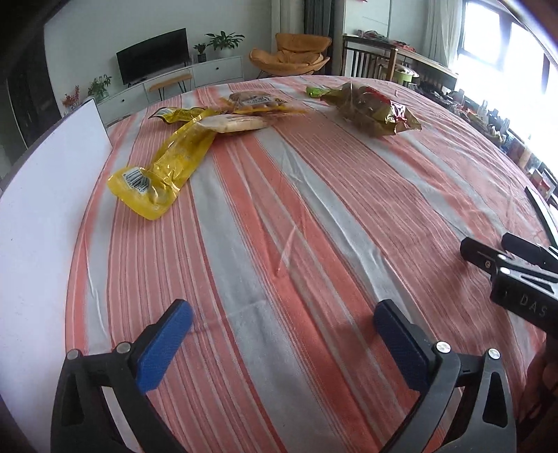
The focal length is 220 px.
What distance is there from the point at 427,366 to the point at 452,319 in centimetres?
7.8

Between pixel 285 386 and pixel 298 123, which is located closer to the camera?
pixel 285 386

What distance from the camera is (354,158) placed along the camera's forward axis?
20.0 centimetres

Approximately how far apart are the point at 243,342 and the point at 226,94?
42.7 cm

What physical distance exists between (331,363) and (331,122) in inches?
10.78

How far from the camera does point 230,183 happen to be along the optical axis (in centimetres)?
17.5

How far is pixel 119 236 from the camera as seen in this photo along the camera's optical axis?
14.4cm

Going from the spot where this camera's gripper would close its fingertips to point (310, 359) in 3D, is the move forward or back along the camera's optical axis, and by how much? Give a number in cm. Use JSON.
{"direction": "back", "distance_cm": 3.4}

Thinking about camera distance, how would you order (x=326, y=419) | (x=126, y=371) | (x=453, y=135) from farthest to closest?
1. (x=453, y=135)
2. (x=326, y=419)
3. (x=126, y=371)

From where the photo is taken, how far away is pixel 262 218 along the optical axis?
0.497 feet

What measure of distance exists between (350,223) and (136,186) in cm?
17.9

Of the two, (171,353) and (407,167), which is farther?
(407,167)

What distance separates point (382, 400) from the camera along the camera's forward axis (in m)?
0.079

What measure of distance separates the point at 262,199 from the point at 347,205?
0.215 feet

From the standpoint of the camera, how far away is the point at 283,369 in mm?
94

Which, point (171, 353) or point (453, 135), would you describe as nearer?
point (171, 353)

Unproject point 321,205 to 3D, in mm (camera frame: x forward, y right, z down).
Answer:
(158, 30, -25)

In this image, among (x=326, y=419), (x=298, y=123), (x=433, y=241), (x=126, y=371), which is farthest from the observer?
(x=298, y=123)

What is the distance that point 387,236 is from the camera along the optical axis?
0.141m

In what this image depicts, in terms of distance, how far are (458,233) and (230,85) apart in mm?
491

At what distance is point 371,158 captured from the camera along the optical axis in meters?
0.202

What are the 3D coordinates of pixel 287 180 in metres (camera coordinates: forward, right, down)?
(0.177, 0.005, -0.050)

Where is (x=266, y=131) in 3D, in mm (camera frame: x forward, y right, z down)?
(233, -17, -128)

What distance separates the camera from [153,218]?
0.148 metres

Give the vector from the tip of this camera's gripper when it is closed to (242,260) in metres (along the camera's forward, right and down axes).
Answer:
(0.001, -0.023, -0.022)

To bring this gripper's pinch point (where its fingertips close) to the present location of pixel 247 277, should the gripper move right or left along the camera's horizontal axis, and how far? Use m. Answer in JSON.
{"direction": "left", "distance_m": 0.019}

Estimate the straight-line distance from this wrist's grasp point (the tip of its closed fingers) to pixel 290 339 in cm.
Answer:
3.3
